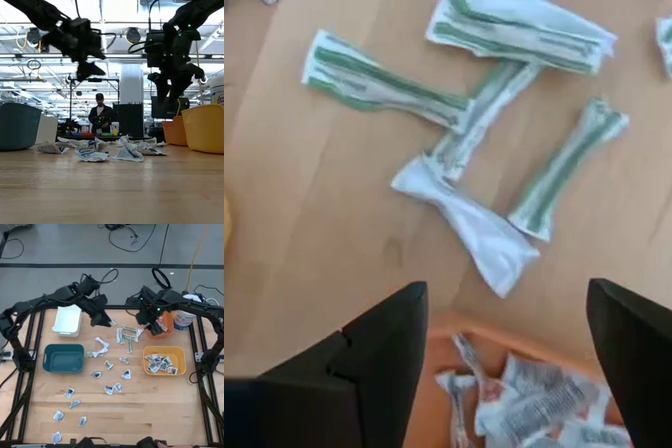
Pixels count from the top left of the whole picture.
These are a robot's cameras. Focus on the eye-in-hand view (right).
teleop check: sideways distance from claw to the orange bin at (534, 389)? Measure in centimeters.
2.7 cm to the right
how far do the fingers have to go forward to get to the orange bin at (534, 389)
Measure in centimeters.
7.9 cm
